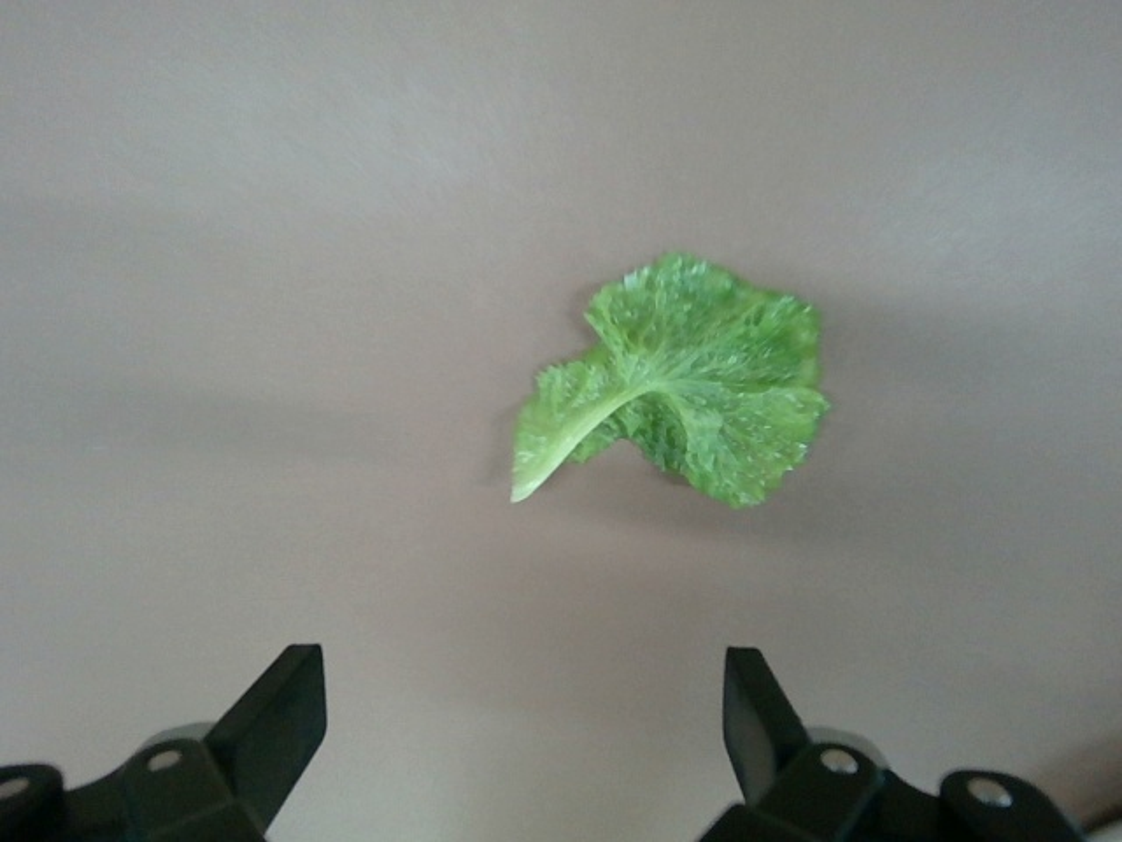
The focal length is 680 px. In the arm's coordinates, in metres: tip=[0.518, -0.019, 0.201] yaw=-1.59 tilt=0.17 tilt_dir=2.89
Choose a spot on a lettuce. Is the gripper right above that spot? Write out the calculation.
Lettuce: at (698, 372)
Going straight down, the gripper lands at: (559, 458)
Error right in the image: about 0.070 m
Error up in the image: about 0.042 m
Image right, in the arm's axes = (cos(yaw), sin(yaw)) = (cos(-1.59), sin(-1.59)) = (-0.019, -1.000)
Image up, in the arm's axes = (-sin(yaw), cos(yaw)) = (1.000, -0.019)
Move = error right * image right + error up * image up = 0.070 * (-0.019, -1.000) + 0.042 * (1.000, -0.019) = (0.041, -0.071) m
New position = tip + move = (0.518, -0.019) + (0.041, -0.071) = (0.559, -0.090) m
Length of the move = sqrt(0.041^2 + (-0.071)^2) = 0.082 m
Lined up (within 0.02 m)? 0.082 >= 0.02, so no
